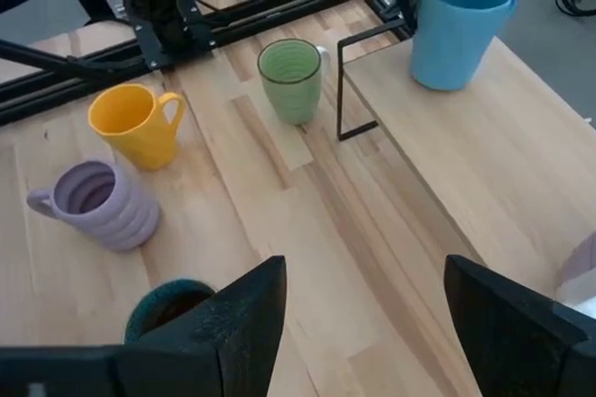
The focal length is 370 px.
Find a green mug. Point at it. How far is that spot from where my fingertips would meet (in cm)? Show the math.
Where the fingertips would meet: at (372, 268), depth ≈ 10.9 cm
Green mug: at (294, 61), depth ≈ 53.8 cm
Forward = object depth - fingertip depth = 53.8 - 10.9 = 42.9 cm
Right of the fingertips ≈ -7.2 cm
Down from the fingertips ≈ -23.1 cm
Distance = √(forward² + right² + down²) = √(42.9² + (-7.2)² + (-23.1)²) = 49.3 cm
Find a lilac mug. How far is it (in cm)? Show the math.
Position in the image: (123, 221)
Opposite edges: (82, 230), (116, 164)
Span in the image = √((116 - 82)² + (230 - 164)²) = 74 px
Physical span ≈ 8.5 cm
Depth = focal length × physical span / span in the image = 370 × 8.5 / 74 = 42.5 cm
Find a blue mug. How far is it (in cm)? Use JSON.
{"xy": [459, 23], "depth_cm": 33.0}
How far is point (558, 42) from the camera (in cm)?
187.1
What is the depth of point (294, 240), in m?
0.498
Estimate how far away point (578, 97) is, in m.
1.698
